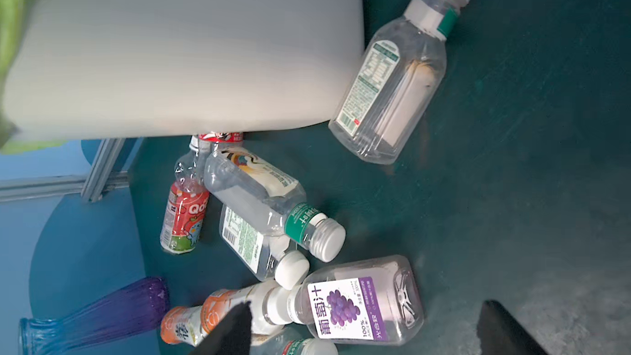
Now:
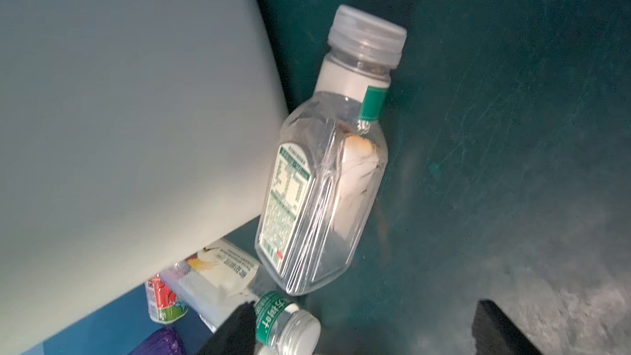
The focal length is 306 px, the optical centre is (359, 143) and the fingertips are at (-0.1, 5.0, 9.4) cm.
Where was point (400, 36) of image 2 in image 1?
out of view
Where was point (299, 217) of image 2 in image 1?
[381, 91]
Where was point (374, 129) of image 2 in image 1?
[441, 49]
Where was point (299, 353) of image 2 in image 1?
[328, 249]
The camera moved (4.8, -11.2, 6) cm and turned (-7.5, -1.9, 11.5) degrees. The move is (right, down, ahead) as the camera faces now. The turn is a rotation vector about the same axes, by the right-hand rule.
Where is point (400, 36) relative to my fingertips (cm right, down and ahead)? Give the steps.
Match in image 1: out of view, so can't triangulate
Depth by eye ~ 15.5 cm
Right of the camera ~ 2.1 cm
Down from the camera ~ -5.1 cm
From the fingertips = (right, down, depth) - fingertips = (2.1, -5.1, 15.5) - (-0.1, 5.0, 9.4) = (2.2, -10.1, 6.1) cm
Between the fingers? no
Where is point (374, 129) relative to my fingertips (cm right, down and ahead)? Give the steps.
Match in image 1: (441, 49)
Lens distortion: small
Without the rotation = (441, 49) rotated by (7.5, 1.9, -11.5) degrees = (431, -15)
Disparity in y = -15 - 129 = -144 px
Pixels from centre = -15 - 143 = -158 px
Depth = (focal length * move down - pixels from centre * move ahead) / disparity = (306 * (-11.2) - (-158) * 6) / (-144) = (-3427.2 - (-948)) / (-144) = -2479.2 / (-144) = 17.2 cm
Right of the camera = (x - centre x) * depth / focal length = (374 - 359) * 17.2 / 306 = 0.8 cm
Down from the camera = (y - centre y) * depth / focal length = (129 - 143) * 17.2 / 306 = -0.8 cm
From the fingertips = (right, down, depth) - fingertips = (0.8, -0.8, 17.2) - (-0.1, 5.0, 9.4) = (0.9, -5.8, 7.8) cm
Between the fingers? no
